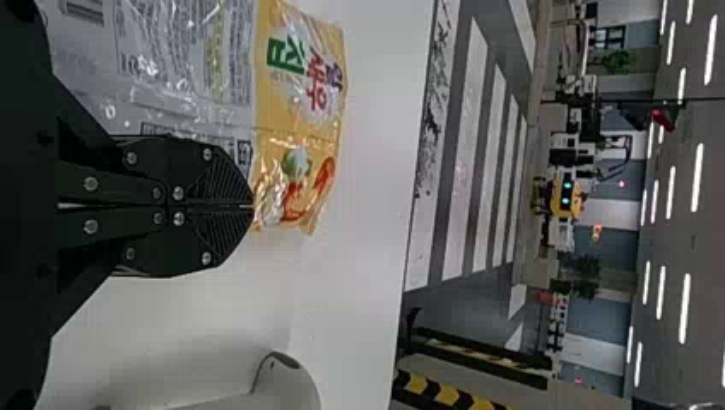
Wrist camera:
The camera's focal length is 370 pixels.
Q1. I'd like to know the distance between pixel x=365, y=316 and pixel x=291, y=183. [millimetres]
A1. 287

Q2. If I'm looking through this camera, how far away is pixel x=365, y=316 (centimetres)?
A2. 49

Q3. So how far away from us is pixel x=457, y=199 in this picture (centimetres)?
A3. 322

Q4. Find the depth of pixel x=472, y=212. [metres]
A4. 3.70

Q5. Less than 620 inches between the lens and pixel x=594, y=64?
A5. yes

